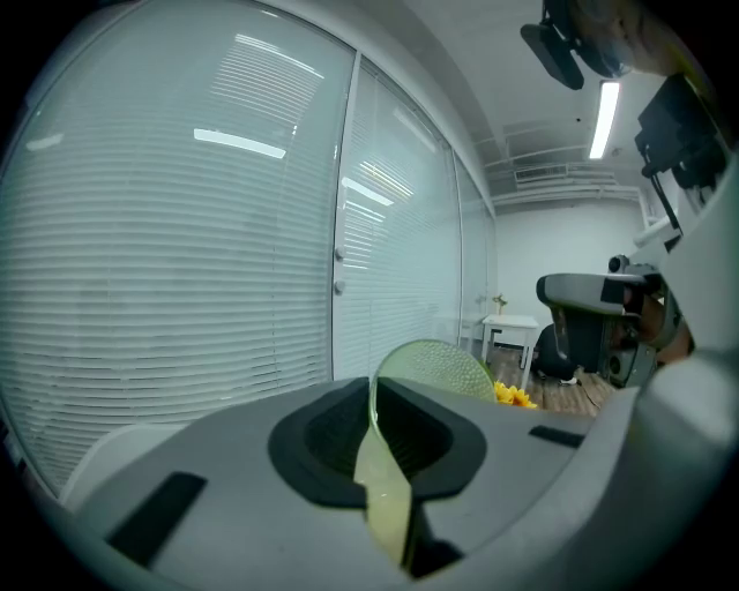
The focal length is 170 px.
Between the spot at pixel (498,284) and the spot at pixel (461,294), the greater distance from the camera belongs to the spot at pixel (498,284).
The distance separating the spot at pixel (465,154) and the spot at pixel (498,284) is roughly 8.2 feet.
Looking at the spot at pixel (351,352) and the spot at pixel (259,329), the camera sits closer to the spot at pixel (259,329).
